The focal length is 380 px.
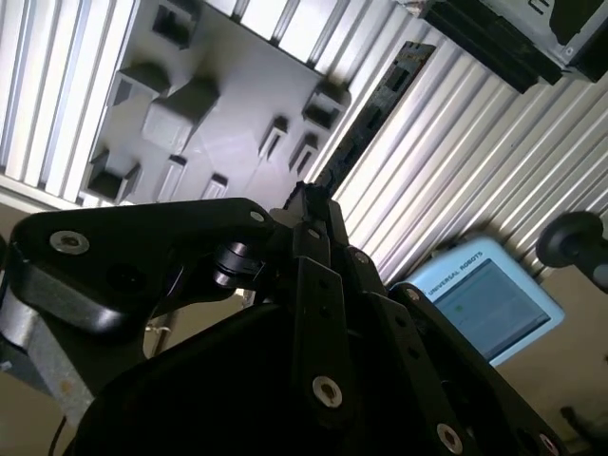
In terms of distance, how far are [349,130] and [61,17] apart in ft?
1.057

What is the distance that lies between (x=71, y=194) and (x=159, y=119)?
0.243 metres

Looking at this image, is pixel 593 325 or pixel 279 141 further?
pixel 593 325

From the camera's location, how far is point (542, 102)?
0.389 metres

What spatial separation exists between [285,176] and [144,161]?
14.8 cm

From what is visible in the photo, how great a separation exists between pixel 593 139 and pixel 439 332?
44.1 centimetres

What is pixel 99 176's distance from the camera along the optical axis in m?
0.384

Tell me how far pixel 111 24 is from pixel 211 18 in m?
0.090

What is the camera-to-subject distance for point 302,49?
0.353 meters

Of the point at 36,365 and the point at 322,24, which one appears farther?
the point at 322,24

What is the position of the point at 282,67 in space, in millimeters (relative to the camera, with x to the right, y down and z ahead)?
(-19, -151, 355)

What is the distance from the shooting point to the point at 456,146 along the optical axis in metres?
0.409

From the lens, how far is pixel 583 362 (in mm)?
1862

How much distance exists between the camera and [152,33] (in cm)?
30.2

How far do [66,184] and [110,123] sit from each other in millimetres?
96

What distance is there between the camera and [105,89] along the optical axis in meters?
0.362

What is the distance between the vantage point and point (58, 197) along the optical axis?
417 mm

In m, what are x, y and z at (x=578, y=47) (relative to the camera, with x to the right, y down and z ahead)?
(0.154, -0.101, 0.208)

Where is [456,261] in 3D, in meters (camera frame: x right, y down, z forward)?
(0.181, 0.041, 0.442)

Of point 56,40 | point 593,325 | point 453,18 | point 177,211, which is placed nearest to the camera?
point 177,211

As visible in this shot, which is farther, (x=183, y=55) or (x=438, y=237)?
(x=438, y=237)

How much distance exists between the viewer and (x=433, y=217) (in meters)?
0.452

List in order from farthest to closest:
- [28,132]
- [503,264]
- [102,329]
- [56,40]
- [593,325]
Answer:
[593,325], [503,264], [28,132], [56,40], [102,329]
